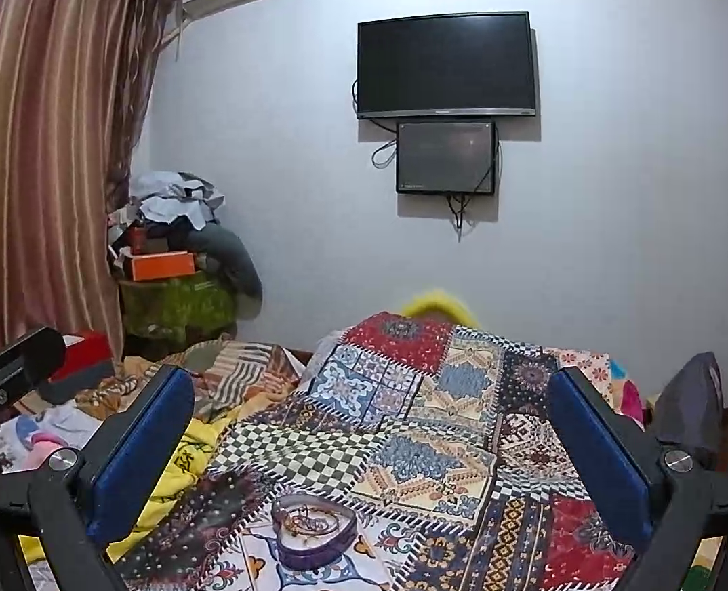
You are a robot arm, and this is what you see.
Q1. Tell me how far into the scene the surface at 645,249 sits, measured from the camera.
A1. 1.38 m

Q2. Could you tell me how far apart the surface at 47,47 and the surface at 440,356 really are?
A2. 2.17 m

Q3. Work out how far the surface at 205,244 is from the camera's viewpoint.
A3. 1.77 m

Q4. Checking: how far is the surface at 541,432 from my camera right now?
A4. 0.76 m

